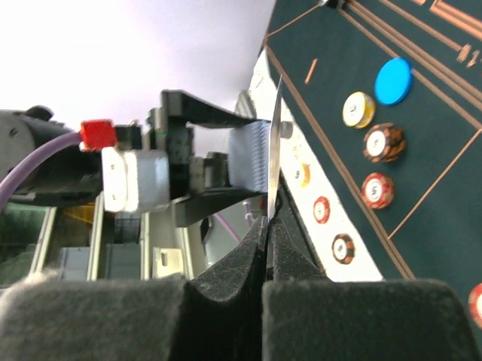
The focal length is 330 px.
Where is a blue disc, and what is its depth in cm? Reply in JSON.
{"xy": [393, 82], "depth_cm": 36.1}
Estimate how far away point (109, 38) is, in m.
0.68
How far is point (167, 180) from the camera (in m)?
0.22
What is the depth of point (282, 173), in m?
0.62
